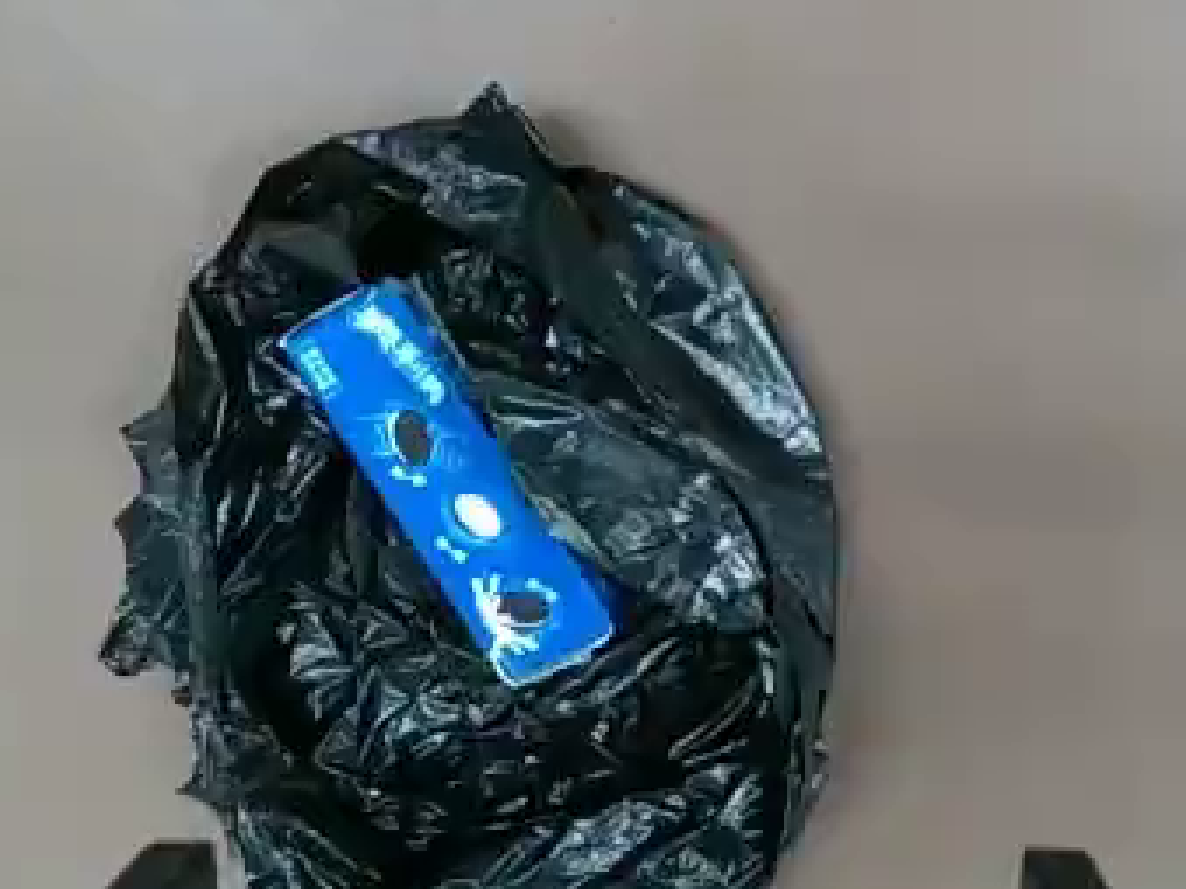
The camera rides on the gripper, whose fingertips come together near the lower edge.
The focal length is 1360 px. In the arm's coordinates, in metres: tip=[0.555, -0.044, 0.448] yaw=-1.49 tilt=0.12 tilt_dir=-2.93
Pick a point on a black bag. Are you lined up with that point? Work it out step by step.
Black bag: at (488, 659)
Going straight down, the gripper lands at: (679, 308)
Gap right in the image: about -0.082 m
Gap up in the image: about -0.146 m
Image right, in the arm's axes = (cos(yaw), sin(yaw)) = (cos(-1.49), sin(-1.49)) = (0.081, -0.997)
Image up, in the arm's axes = (-sin(yaw), cos(yaw)) = (0.997, 0.081)
Move = gap right * image right + gap up * image up = -0.082 * (0.081, -0.997) + (-0.146) * (0.997, 0.081) = (-0.152, 0.070) m
Target = tip + move = (0.555, -0.044) + (-0.152, 0.070) = (0.403, 0.026) m
Distance to move = sqrt((-0.152)^2 + 0.070^2) = 0.167 m
Lined up (within 0.02 m)? 0.167 >= 0.02, so no
